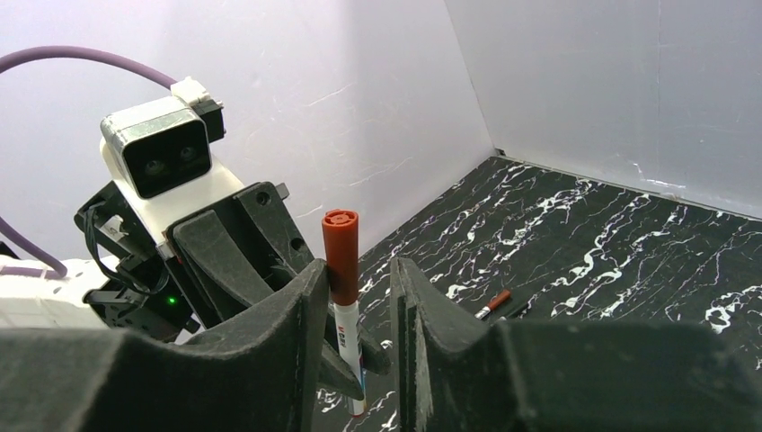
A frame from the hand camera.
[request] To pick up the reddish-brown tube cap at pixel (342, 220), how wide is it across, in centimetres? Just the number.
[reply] 1.1
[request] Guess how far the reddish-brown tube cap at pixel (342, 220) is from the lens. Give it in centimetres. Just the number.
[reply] 13.1
